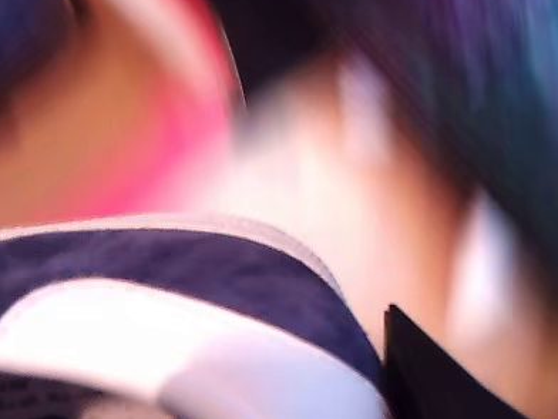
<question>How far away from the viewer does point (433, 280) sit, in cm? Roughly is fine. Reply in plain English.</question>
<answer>The distance between the lens and point (433, 280) is 41 cm.</answer>
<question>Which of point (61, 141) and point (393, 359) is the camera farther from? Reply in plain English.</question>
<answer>Comparing point (393, 359) and point (61, 141), the more distant object is point (61, 141).</answer>
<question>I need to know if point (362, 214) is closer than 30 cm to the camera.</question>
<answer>No</answer>
